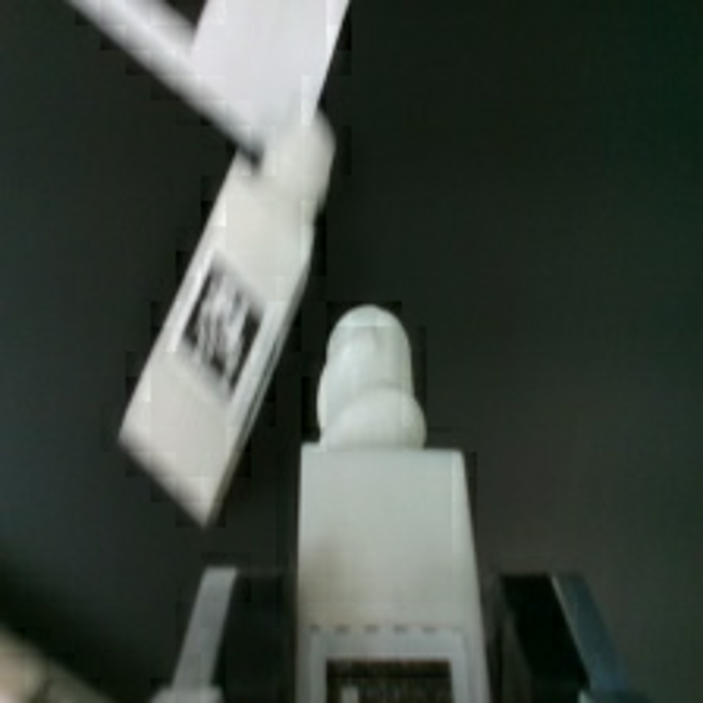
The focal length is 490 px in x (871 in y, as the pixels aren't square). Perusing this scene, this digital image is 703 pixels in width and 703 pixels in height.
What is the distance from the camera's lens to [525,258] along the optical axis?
215 mm

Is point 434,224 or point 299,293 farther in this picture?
point 434,224

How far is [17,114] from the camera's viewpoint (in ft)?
0.61

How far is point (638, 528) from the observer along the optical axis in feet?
0.68

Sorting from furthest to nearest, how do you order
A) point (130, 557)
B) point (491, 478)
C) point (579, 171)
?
point (579, 171) → point (491, 478) → point (130, 557)

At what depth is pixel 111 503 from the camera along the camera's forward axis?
6.82 inches

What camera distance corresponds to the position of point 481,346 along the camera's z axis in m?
0.21

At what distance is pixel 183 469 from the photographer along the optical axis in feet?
0.50

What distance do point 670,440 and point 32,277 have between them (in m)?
0.26

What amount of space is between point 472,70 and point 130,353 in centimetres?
15.8

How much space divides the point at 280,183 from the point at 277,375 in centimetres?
4.1

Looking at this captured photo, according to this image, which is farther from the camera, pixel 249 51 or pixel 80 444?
pixel 249 51

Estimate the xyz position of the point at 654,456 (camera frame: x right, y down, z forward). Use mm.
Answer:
(127, 27, 212)

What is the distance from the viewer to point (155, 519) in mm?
175

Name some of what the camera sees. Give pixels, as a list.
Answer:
- knobbed stud [371,371]
- leg [384,519]

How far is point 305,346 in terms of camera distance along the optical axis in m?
0.19

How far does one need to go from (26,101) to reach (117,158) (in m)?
0.04

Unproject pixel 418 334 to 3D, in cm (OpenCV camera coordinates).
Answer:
(2.5, -0.3, 20.2)
